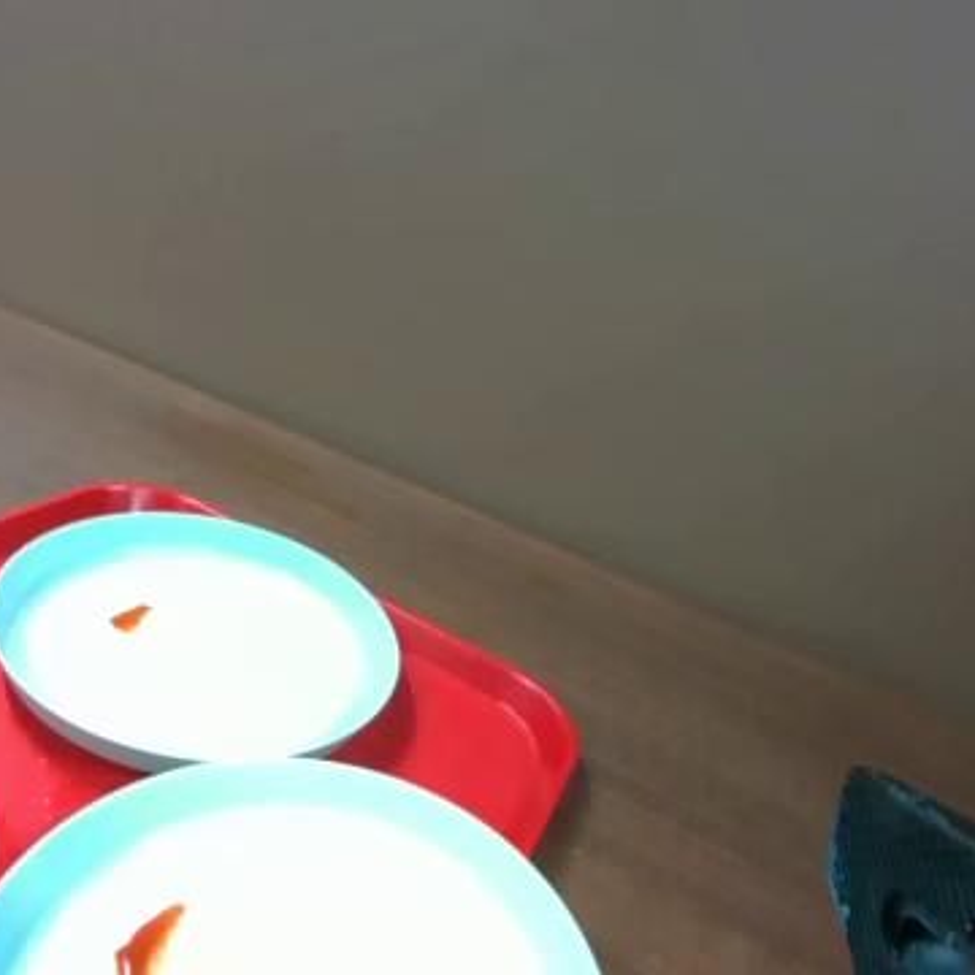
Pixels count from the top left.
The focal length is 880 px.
The smeared plate at pixel (337,876) lies to the gripper's left.
In image space, the end effector points at the smeared plate at pixel (337,876) after moving down.
For the fingertips to be even with the smeared plate at pixel (337,876), the arm must advance 0.16 m.
